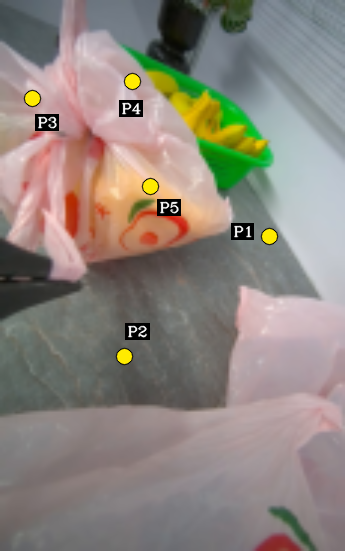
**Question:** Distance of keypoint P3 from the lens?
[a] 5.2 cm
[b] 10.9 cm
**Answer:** [b] 10.9 cm

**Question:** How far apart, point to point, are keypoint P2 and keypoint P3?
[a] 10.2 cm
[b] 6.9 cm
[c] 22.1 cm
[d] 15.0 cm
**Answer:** [c] 22.1 cm

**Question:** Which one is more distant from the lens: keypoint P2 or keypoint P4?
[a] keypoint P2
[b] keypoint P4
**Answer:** [a] keypoint P2

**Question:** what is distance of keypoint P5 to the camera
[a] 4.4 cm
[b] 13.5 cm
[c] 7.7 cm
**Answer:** [b] 13.5 cm

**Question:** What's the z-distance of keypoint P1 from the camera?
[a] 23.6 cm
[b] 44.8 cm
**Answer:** [b] 44.8 cm

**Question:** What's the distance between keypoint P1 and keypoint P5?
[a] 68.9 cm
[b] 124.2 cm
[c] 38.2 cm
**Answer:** [c] 38.2 cm

